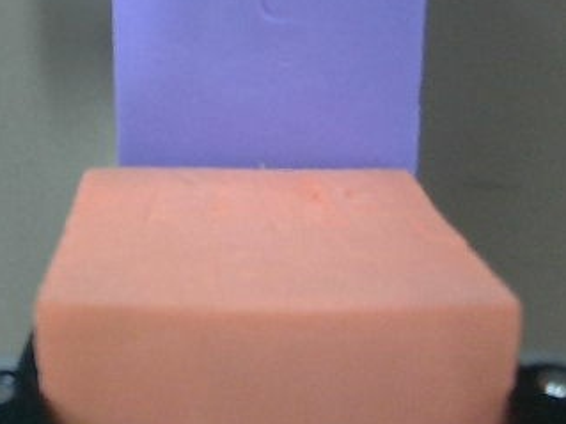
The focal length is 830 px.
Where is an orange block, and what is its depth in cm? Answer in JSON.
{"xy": [279, 350], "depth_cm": 10.7}
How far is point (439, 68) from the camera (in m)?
0.220
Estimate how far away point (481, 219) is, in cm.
22.7
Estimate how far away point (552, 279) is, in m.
0.230
